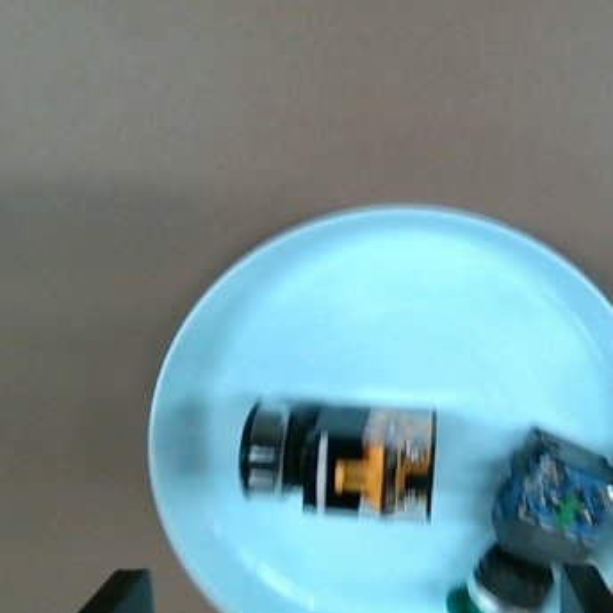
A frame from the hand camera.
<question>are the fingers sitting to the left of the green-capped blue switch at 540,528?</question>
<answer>Yes</answer>
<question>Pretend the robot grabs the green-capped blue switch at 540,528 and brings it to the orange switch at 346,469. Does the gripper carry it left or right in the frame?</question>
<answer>Left</answer>
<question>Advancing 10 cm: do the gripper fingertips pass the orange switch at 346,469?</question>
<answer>Yes</answer>
